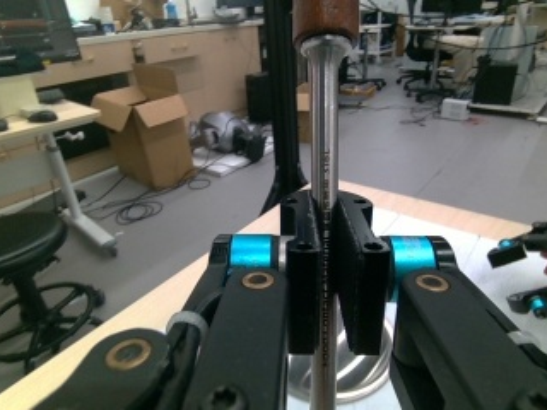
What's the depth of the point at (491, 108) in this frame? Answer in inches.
About 121.8 in from the camera.
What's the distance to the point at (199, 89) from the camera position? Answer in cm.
Roughly 292.9 cm from the viewpoint.
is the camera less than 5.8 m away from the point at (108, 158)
Yes.
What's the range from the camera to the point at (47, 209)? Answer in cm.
About 204.1 cm.
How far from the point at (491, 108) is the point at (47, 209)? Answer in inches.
Around 132.9 in, point to point.
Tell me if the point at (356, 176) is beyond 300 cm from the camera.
No.
